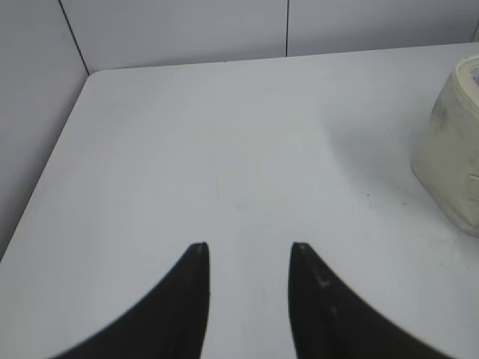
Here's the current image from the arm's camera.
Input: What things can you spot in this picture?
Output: I can see a white flat surface, pale panels behind it, a beige rounded object with a bit of blue at its top, and two dark gripper fingers.
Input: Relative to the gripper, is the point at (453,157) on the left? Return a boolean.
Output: false
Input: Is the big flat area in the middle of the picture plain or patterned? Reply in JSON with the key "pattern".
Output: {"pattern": "plain"}
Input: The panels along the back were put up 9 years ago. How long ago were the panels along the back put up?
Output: They were put up 9 years ago.
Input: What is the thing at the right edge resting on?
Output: The beige rounded object is resting on the white flat surface.
